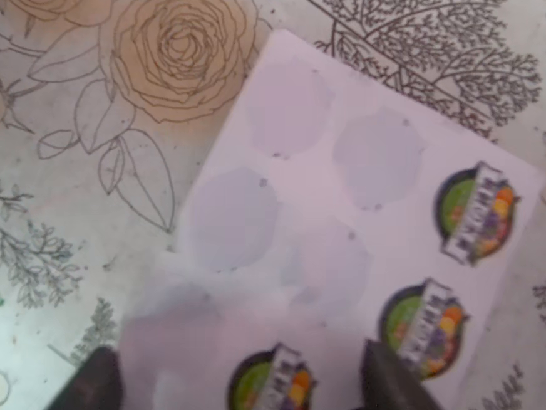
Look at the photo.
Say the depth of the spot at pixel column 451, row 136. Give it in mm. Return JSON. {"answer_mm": 108}
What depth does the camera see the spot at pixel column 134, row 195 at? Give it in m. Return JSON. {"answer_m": 0.104}
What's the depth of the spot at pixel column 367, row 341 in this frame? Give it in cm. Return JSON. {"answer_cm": 10.4}
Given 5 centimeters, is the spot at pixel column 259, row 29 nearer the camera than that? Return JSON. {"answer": false}
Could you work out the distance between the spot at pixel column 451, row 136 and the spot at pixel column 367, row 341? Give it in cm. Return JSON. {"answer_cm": 5.0}
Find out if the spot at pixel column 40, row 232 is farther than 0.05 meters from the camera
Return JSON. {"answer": true}
